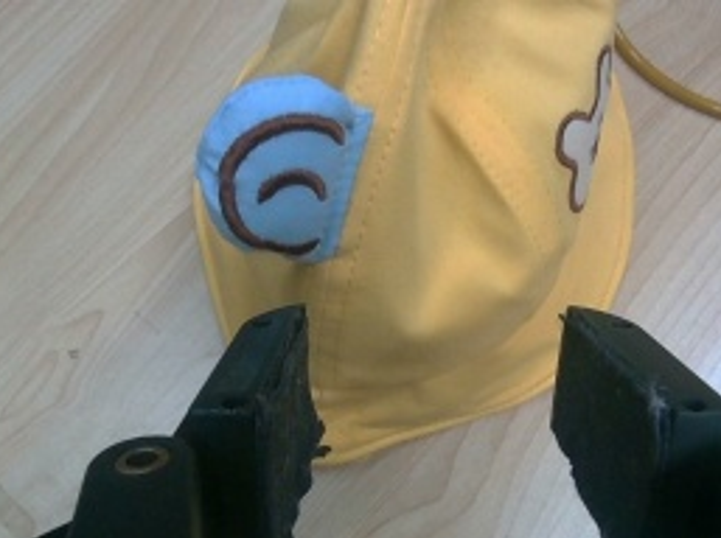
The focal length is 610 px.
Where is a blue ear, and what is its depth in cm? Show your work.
Location: (290, 130)
Opposite edges: (254, 249), (301, 75)
Span in pixels = sqrt((301 - 254)**2 + (249 - 75)**2) = 180 px
True span ~ 4.1 cm
Distance from the camera = focal length * true span / span in pixels = 610 * 4.1 / 180 = 13.9 cm
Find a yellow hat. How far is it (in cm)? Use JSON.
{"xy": [413, 203], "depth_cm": 16.4}
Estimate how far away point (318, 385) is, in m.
0.201
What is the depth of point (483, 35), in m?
0.169
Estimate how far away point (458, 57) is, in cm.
16.9
